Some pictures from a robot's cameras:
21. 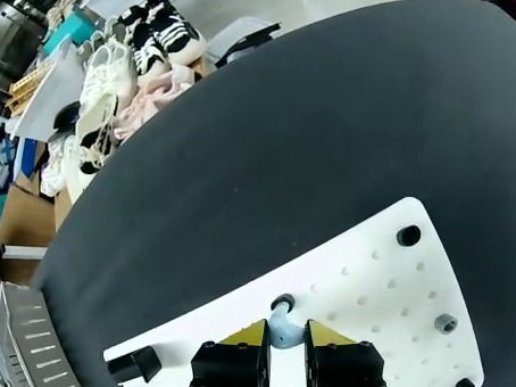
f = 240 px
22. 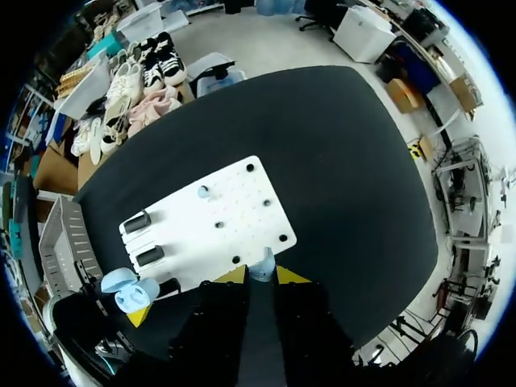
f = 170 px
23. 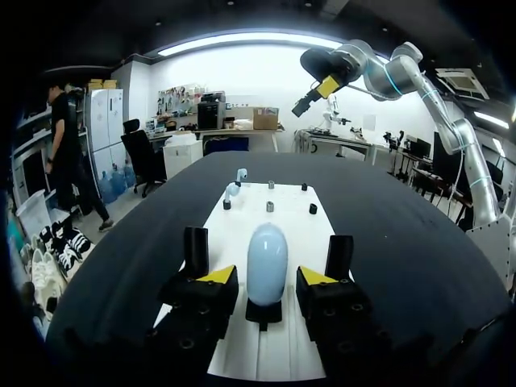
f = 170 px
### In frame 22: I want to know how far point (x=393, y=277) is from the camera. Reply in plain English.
As far as I can tell, point (x=393, y=277) is 27.8 centimeters from the camera.

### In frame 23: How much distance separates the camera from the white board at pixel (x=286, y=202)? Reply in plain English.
The distance between the lens and the white board at pixel (x=286, y=202) is 25.8 centimeters.

